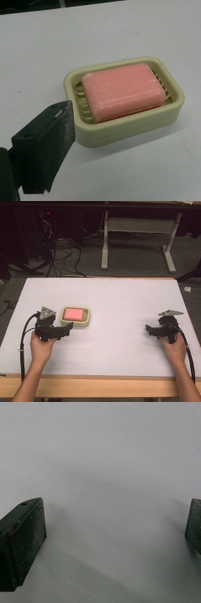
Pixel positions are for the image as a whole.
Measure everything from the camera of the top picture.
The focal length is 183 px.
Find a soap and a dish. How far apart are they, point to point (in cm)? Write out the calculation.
Soap: pixel (124, 90), depth ≈ 17.8 cm
Dish: pixel (125, 127), depth ≈ 18.0 cm
Gap across the image ≈ 3.6 cm
Depth gap = 18.0 - 17.8 = 0.2 cm
Distance = √(gap across the image² + depth gap²) = √(3.6² + 0.2²) = 3.6 cm
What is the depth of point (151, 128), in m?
0.200
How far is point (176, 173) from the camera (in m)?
0.178
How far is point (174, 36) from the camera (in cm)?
32.4
